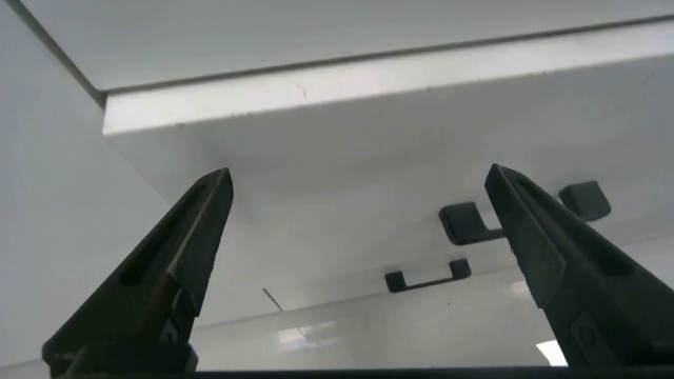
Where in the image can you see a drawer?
(368,95)

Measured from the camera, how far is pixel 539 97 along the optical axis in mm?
150
